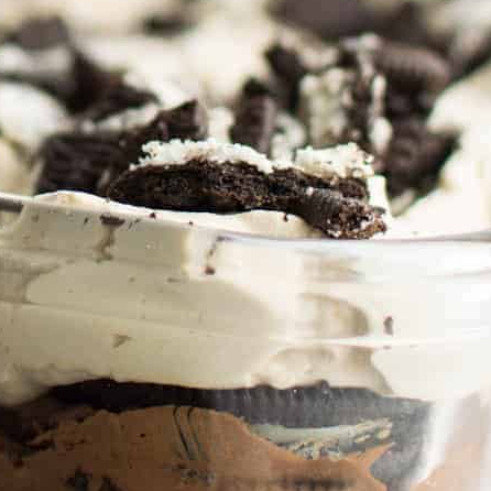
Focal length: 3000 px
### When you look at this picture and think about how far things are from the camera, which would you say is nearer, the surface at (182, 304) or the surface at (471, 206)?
the surface at (182, 304)

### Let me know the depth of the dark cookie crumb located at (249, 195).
14.4 inches

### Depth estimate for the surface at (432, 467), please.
14.8 inches

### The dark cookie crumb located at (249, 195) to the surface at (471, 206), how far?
2.3 inches

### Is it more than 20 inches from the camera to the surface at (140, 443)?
no

